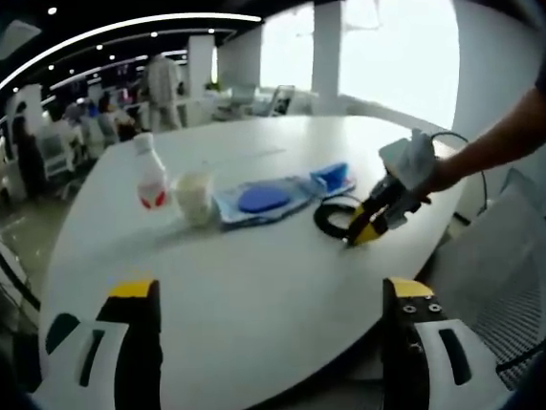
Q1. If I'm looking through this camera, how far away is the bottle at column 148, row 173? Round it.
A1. 0.26 m

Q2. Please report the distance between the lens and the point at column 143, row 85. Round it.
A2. 1.94 m

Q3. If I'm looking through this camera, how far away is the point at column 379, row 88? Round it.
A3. 2.04 m

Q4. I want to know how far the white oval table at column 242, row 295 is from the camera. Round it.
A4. 0.24 m

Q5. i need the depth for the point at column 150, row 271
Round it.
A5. 0.25 m

